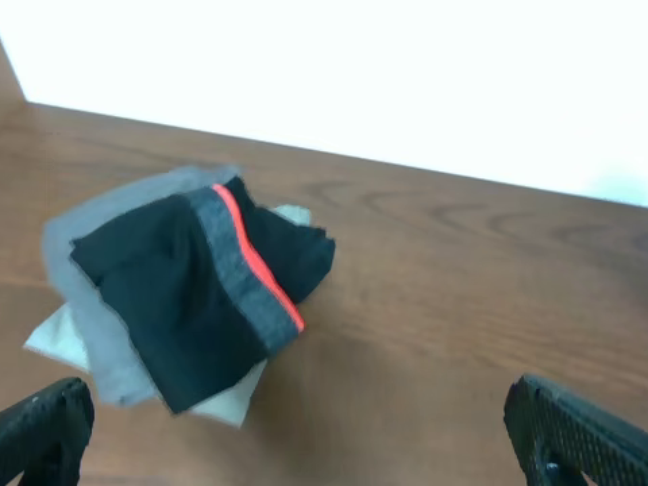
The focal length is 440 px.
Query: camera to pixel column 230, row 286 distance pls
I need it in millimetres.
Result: Looks like 430 millimetres.
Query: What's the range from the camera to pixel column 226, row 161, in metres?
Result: Roughly 0.70 metres from the viewpoint.
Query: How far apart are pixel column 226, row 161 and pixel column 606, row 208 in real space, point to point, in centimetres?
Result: Approximately 64 centimetres.
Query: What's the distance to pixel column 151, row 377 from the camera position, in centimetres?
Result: Close to 39 centimetres.
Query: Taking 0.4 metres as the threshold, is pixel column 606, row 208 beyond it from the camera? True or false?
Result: true
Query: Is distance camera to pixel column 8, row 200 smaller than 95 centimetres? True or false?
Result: true
